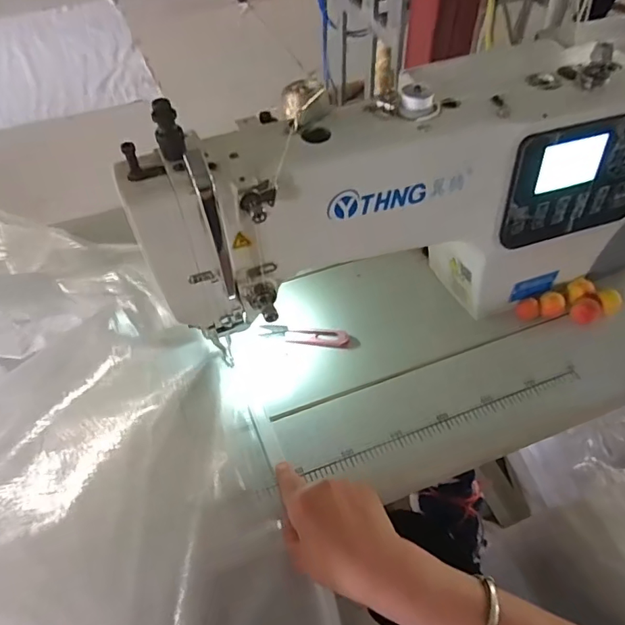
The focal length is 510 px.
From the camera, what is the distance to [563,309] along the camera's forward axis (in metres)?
0.542

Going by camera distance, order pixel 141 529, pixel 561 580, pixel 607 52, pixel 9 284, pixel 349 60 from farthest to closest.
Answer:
pixel 349 60 → pixel 561 580 → pixel 9 284 → pixel 607 52 → pixel 141 529

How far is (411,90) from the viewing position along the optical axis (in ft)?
1.347

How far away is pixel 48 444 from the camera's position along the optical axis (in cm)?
37.2

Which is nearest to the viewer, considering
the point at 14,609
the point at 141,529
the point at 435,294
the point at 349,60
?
the point at 14,609

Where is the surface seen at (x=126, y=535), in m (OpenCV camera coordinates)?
(-0.145, 0.174, 0.373)

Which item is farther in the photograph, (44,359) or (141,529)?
(44,359)

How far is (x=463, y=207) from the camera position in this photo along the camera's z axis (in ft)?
1.516

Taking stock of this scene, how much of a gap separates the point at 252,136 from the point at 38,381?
280 mm

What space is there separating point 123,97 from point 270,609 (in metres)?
2.556

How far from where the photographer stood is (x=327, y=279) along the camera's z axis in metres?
0.619

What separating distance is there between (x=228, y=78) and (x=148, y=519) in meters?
2.466

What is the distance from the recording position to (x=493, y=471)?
108.8 centimetres

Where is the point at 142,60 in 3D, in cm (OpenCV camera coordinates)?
(-79.5, -115.5, 259.9)

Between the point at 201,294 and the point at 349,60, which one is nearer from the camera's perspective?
the point at 201,294

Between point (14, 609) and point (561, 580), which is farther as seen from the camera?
point (561, 580)

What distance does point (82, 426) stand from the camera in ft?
1.321

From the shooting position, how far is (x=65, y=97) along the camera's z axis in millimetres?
2270

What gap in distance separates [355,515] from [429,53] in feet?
3.307

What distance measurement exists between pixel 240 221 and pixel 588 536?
0.657 metres

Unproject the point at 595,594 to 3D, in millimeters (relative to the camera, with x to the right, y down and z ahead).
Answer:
(396, 396, 647)

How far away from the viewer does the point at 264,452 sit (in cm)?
46.2

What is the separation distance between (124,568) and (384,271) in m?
0.424
